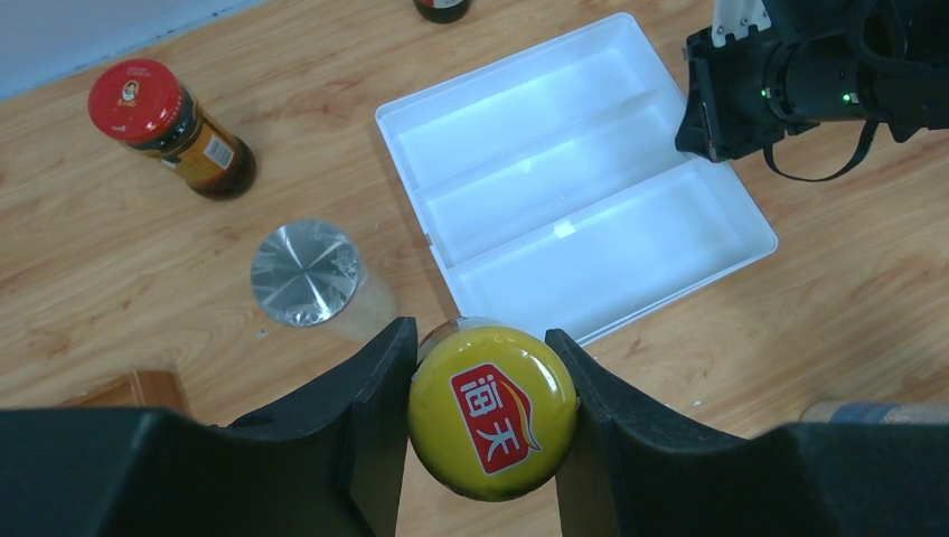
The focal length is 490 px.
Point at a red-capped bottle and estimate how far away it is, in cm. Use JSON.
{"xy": [168, 125], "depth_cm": 35.5}
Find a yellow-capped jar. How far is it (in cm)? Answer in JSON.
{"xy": [492, 411], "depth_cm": 9.3}
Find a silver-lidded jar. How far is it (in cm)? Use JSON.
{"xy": [304, 272], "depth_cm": 29.9}
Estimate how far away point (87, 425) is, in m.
0.03
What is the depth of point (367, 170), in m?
0.48
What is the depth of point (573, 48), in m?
0.49
